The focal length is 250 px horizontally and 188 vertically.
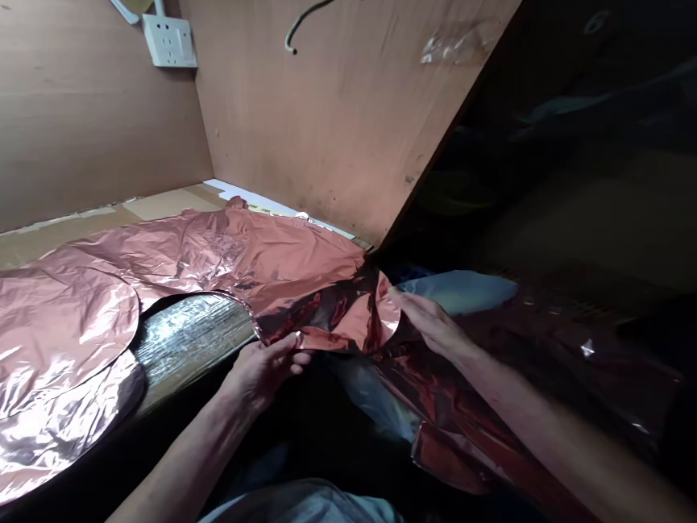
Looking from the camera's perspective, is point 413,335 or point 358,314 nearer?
point 358,314

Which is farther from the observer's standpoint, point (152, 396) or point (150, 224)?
point (150, 224)

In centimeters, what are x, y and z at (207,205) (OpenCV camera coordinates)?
(-34.8, -18.6, 57.2)

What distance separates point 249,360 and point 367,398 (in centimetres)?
19.2

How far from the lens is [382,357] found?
41.8cm

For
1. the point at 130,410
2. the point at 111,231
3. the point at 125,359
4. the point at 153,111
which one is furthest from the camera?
the point at 153,111

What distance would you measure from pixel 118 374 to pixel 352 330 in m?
0.299

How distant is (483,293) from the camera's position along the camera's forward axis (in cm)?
53.0

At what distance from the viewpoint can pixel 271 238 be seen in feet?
1.702

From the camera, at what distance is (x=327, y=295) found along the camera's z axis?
39.7 centimetres

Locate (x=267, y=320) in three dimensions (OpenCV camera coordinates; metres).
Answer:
(-0.106, 0.102, 0.320)

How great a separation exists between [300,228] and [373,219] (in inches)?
6.15

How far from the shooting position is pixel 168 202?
56.8cm

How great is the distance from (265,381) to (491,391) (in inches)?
10.15

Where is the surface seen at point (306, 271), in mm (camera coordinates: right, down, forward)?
(-78, 22, 454)

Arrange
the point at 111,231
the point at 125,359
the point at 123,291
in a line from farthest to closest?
the point at 111,231
the point at 123,291
the point at 125,359

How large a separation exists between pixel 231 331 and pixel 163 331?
9.7 centimetres

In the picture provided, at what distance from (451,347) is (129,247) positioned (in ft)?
1.879

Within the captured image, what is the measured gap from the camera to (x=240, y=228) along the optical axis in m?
0.524

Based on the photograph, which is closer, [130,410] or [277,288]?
[130,410]

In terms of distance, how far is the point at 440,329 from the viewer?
14.16 inches

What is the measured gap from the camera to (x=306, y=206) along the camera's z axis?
0.616m

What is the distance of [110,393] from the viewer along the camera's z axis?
235 millimetres
